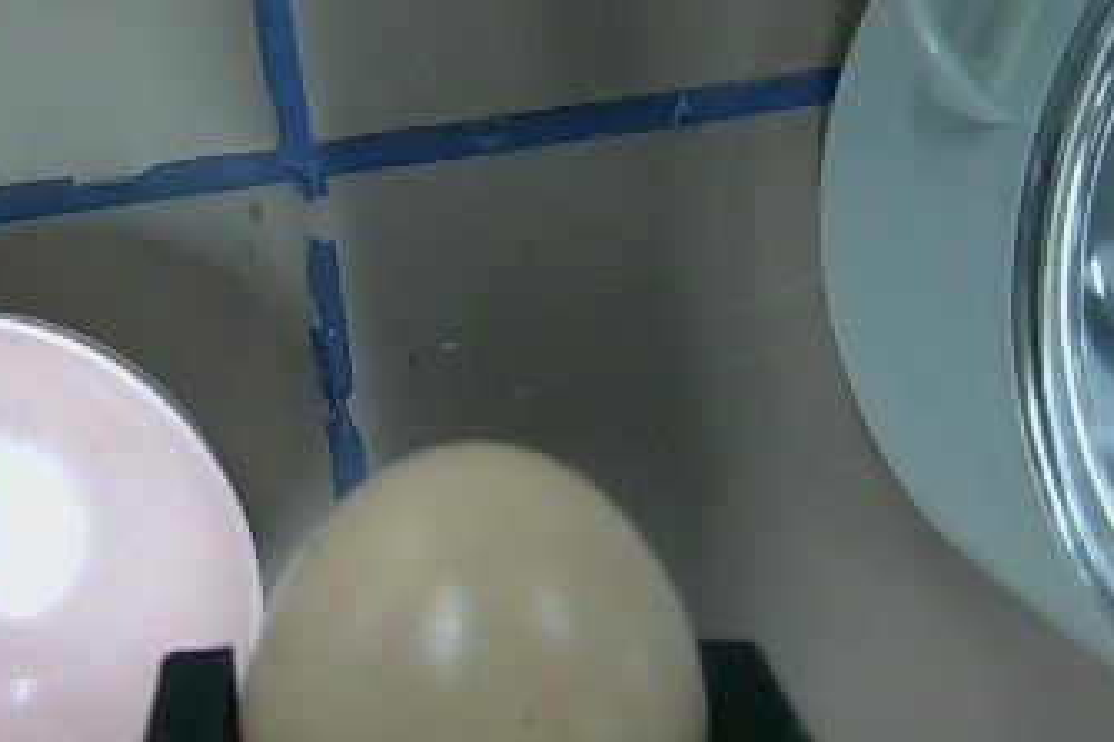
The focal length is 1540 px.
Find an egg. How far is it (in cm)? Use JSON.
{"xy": [473, 700], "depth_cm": 13.6}
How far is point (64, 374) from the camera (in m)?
0.405
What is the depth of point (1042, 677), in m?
0.443
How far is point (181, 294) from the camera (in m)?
0.426
